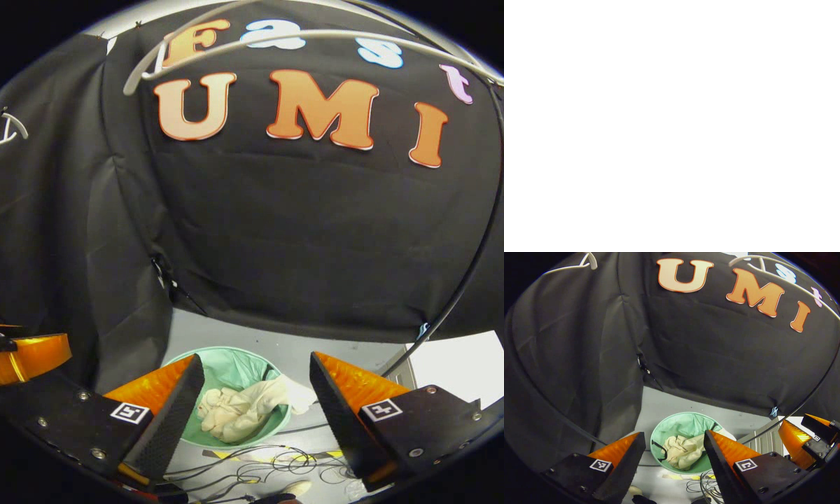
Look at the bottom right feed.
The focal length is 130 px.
I need to know: is the cream garment near <684, 450> over 100 cm from the camera?
=> No.
Camera-to-round green laundry hamper near <674, 429> range? Use centimeters.
=> About 71.2 cm.
How far away does pixel <647, 356> sit from the point where this was shot? Use centimeters.
=> About 101.9 cm.
Judging by depth only, is pixel <761, 317> nearer to the viewer than pixel <711, 361>?
=> Yes.
Does pixel <717, 404> fall at a range of less than 300 cm from the camera?
=> Yes.
